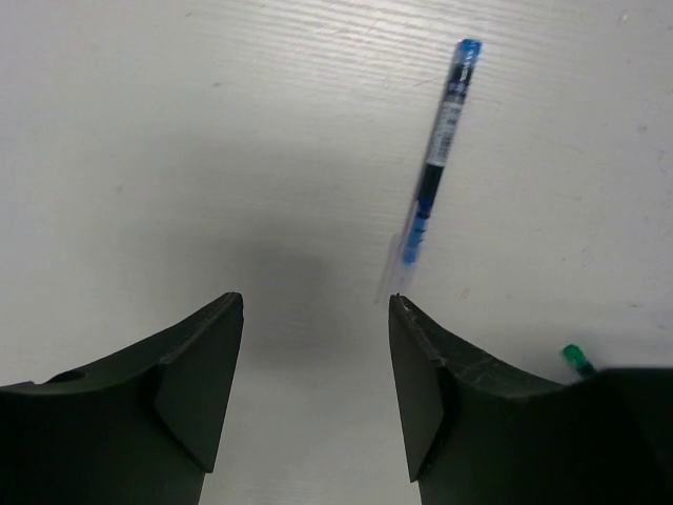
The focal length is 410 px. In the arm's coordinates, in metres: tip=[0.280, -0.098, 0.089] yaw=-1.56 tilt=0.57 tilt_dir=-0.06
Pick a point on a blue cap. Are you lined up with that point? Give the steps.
Blue cap: pixel (470, 46)
Going straight down, the gripper lands at: (313, 241)
Gap right in the image ≈ 0.073 m
Gap up in the image ≈ 0.096 m
Image right, in the arm's axes = (cos(yaw), sin(yaw)) = (cos(-1.56), sin(-1.56)) = (0.011, -1.000)
Image up, in the arm's axes = (-sin(yaw), cos(yaw)) = (1.000, 0.011)
Move = gap right × image right + gap up × image up = 0.073 × (0.011, -1.000) + 0.096 × (1.000, 0.011) = (0.097, -0.072) m
New position = tip + move = (0.280, -0.098) + (0.097, -0.072) = (0.377, -0.170) m
Distance to move = √(0.097² + (-0.072)²) = 0.121 m
Lined up (within 0.02 m)? 0.121 ≥ 0.02, so no
